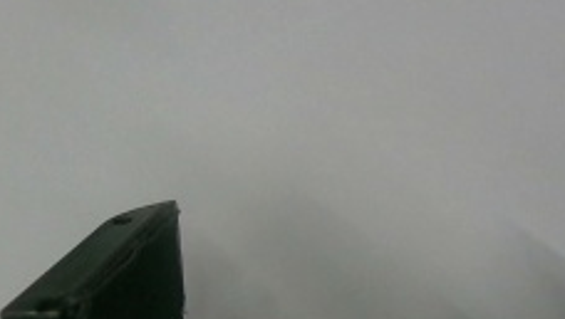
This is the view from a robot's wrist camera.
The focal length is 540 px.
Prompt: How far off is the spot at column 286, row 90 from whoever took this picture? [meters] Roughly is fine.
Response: ~0.18 meters

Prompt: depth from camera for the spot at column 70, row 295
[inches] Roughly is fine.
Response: ~3 inches

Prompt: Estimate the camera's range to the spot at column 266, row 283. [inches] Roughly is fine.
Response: ~5 inches

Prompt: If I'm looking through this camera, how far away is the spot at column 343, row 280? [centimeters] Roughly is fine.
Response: ~13 centimeters

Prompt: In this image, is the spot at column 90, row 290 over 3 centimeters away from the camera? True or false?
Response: true

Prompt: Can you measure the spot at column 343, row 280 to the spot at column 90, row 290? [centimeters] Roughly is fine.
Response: ~8 centimeters

